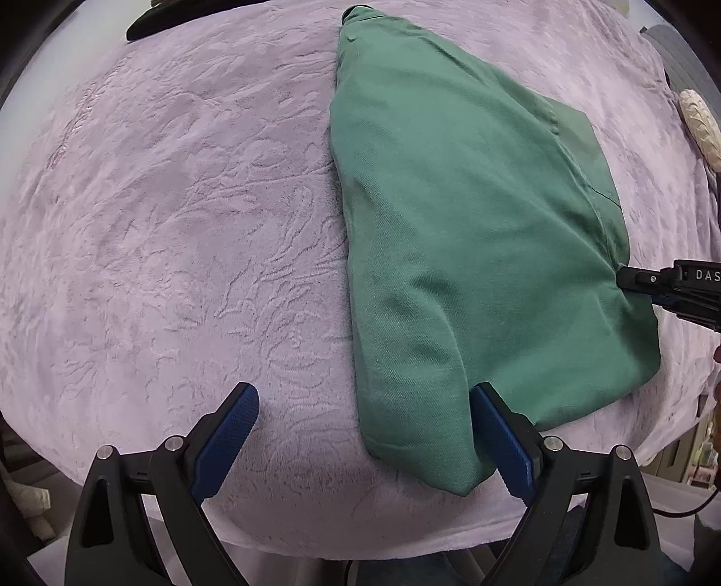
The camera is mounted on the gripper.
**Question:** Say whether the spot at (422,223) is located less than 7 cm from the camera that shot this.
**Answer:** no

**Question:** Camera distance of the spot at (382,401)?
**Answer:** Its depth is about 10.3 cm.

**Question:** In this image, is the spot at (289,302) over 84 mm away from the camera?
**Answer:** yes

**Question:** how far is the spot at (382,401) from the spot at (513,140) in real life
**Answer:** Estimated: 17.4 cm.

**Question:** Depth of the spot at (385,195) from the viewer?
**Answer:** 11.4 cm or so.

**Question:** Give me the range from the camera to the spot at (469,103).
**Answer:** About 13.6 cm.

